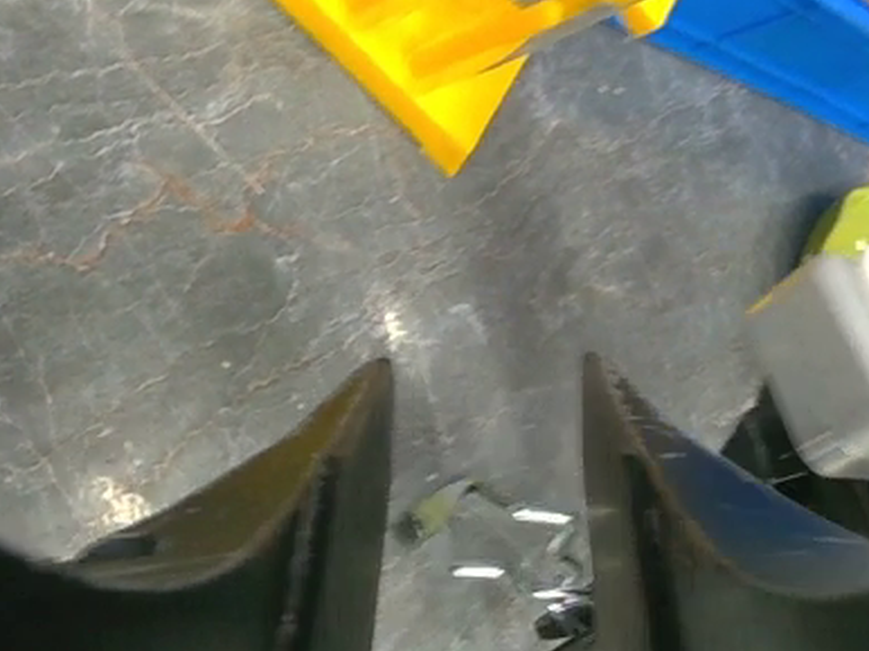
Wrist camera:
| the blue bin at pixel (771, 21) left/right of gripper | right |
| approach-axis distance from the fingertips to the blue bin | 26.5 centimeters |
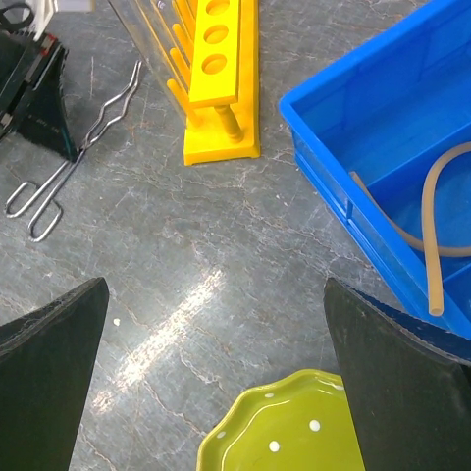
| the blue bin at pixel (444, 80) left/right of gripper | right |
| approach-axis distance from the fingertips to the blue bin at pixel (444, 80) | 25.4 centimeters |
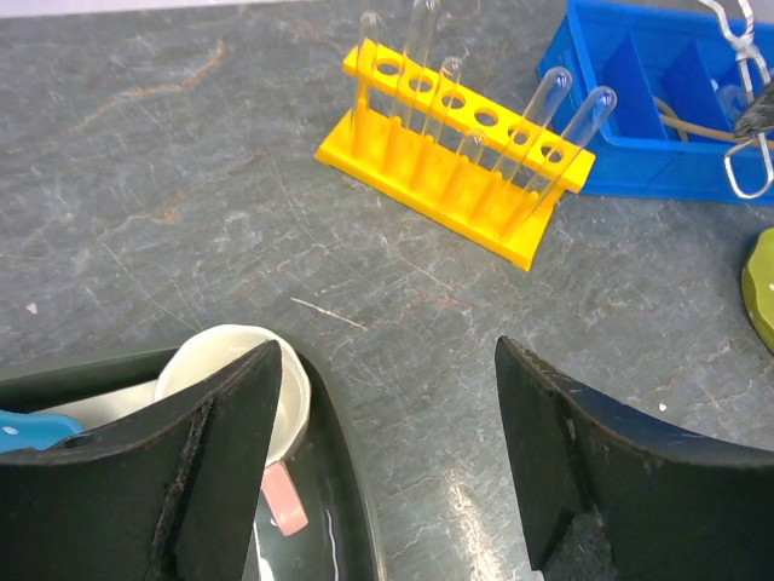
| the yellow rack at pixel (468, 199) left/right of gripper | right |
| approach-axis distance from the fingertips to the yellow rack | 28.1 centimeters |
